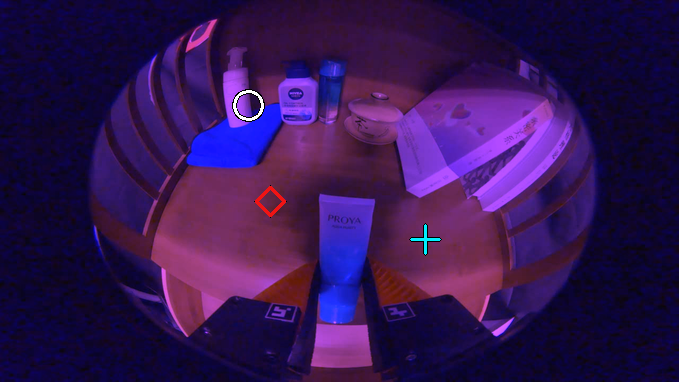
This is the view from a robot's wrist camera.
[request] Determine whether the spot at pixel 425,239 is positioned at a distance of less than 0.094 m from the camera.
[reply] no
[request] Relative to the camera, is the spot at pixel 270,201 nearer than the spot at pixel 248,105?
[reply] yes
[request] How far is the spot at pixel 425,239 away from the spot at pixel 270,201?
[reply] 0.183 m
